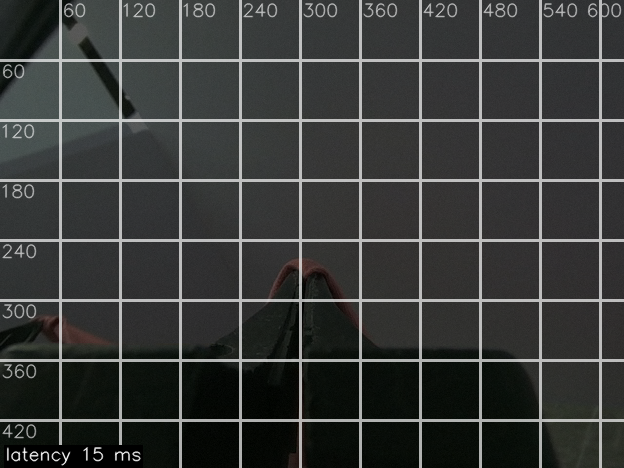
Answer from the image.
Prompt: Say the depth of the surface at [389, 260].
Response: ~83.3 centimeters.

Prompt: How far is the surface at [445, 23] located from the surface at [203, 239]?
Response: ~79.5 centimeters.

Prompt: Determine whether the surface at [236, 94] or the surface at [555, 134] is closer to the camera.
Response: The surface at [555, 134].

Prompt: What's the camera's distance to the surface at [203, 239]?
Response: ~107.8 centimeters.

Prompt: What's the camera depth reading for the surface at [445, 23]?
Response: ~57.6 centimeters.

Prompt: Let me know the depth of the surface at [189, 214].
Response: ~106.1 centimeters.

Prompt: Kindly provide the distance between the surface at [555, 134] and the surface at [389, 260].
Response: ~39.2 centimeters.

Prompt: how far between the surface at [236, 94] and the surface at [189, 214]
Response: ~38.6 centimeters.

